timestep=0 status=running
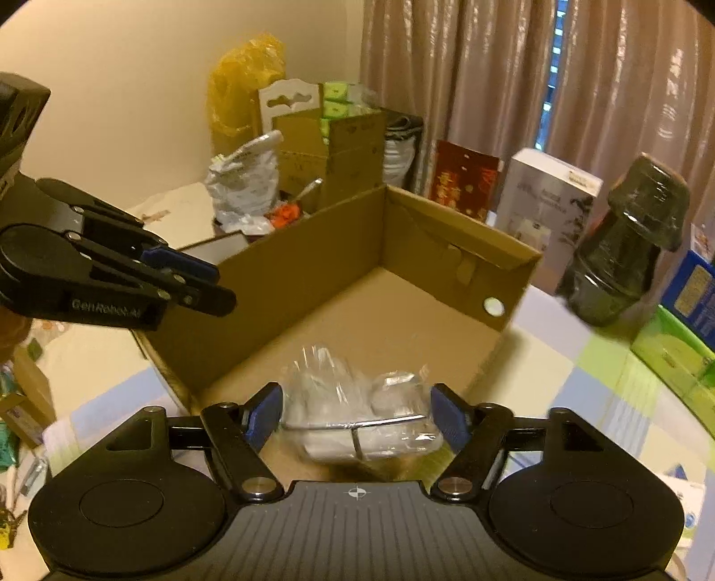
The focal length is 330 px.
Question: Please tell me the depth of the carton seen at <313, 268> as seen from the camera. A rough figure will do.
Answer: 37 centimeters

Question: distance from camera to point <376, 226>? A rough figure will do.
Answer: 43 centimeters

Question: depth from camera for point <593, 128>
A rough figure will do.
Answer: 94 centimeters

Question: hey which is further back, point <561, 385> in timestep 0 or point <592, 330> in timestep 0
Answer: point <592, 330> in timestep 0

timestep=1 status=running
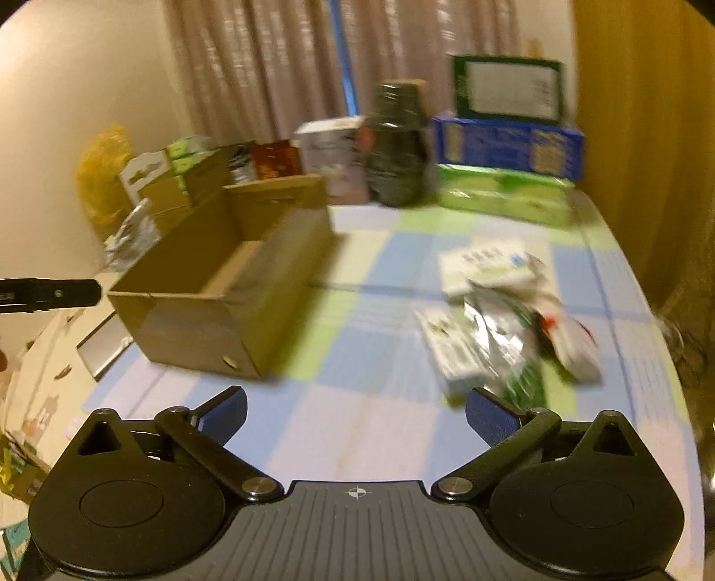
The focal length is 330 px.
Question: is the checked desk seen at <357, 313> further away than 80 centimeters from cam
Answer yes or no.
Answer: no

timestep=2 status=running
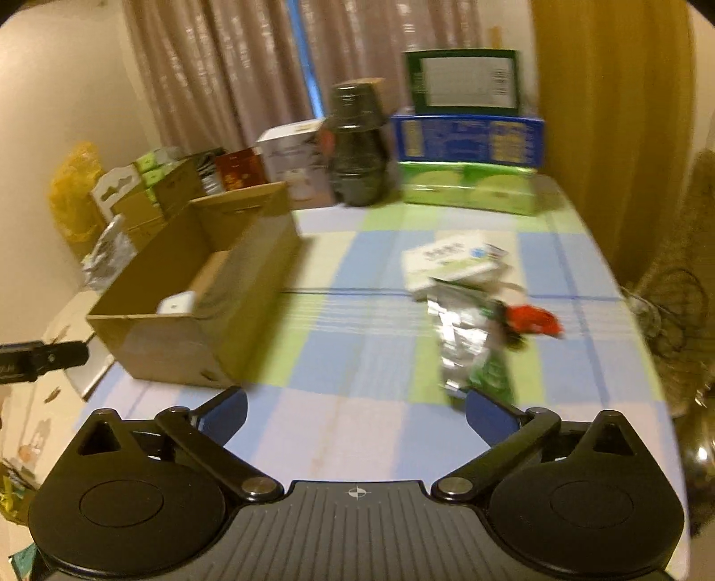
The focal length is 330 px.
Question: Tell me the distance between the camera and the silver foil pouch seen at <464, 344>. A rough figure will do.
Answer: 34 centimeters

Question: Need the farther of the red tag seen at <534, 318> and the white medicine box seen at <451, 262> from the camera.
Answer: the white medicine box

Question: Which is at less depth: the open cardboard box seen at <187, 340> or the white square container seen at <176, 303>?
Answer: the open cardboard box

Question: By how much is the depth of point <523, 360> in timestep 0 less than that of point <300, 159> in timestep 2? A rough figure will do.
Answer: 27 centimeters

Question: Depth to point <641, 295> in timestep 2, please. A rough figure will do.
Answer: 72 centimeters

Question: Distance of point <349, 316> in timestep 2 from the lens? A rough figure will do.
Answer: 46 centimeters

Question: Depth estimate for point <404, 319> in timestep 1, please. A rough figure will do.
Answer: 43 centimeters

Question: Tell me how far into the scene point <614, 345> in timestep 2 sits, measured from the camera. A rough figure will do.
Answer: 33 centimeters

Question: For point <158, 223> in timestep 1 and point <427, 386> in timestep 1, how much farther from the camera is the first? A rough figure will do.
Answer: 86 centimeters

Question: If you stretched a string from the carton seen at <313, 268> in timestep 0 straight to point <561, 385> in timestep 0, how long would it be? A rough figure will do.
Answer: 33 centimeters

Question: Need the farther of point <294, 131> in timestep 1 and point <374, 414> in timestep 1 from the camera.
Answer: point <294, 131> in timestep 1

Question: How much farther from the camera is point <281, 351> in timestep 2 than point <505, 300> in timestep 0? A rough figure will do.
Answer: 6 centimeters

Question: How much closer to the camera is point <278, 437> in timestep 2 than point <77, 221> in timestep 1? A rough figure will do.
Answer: 89 centimeters

